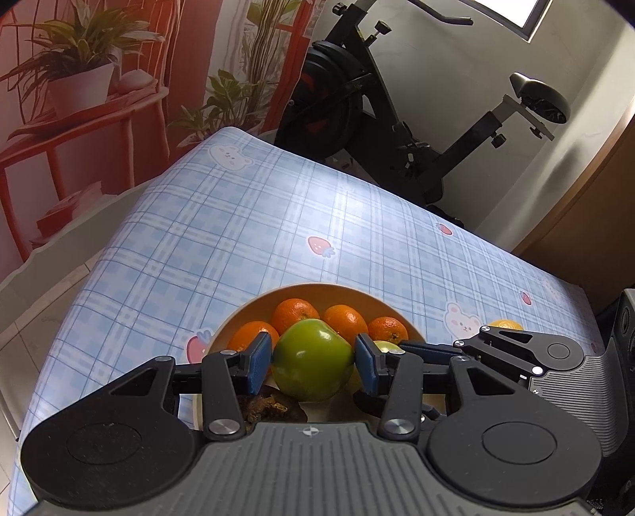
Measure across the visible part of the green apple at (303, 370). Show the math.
Real size ≈ 3.6 cm
Edge pixels: (284, 393), (336, 333)
Size in the image = sqrt((336 - 284)^2 + (393 - 333)^2) = 79 px
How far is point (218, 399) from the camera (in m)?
0.070
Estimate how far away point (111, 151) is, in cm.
42.5
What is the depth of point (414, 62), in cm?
78.4
